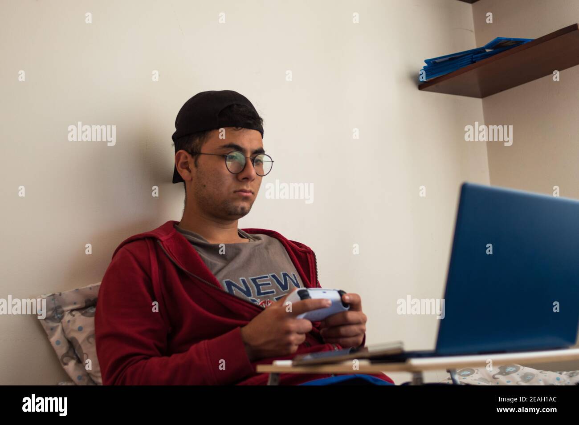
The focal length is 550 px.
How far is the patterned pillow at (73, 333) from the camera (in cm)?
142.8
